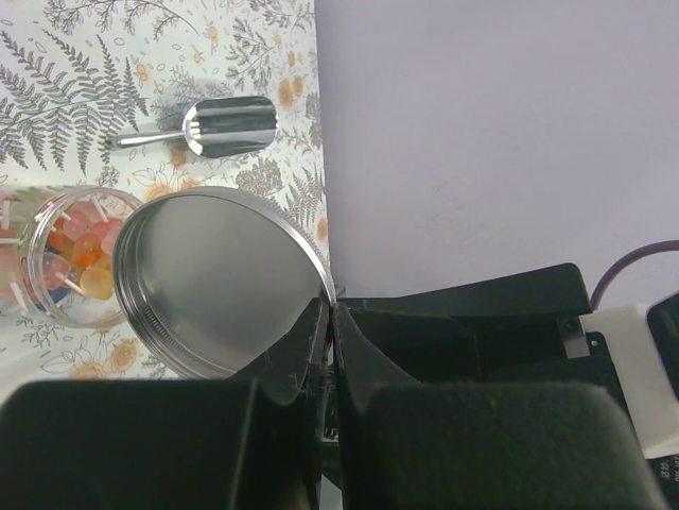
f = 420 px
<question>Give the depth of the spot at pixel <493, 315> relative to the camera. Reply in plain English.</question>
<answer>Roughly 6.6 inches from the viewpoint.</answer>
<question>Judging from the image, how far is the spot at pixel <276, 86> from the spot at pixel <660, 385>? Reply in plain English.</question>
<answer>21.0 inches or so.</answer>
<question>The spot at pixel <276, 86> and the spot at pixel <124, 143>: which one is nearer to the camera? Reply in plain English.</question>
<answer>The spot at pixel <124, 143> is closest.</answer>
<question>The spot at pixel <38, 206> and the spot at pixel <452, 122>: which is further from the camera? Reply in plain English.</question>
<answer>Farther: the spot at pixel <452, 122></answer>
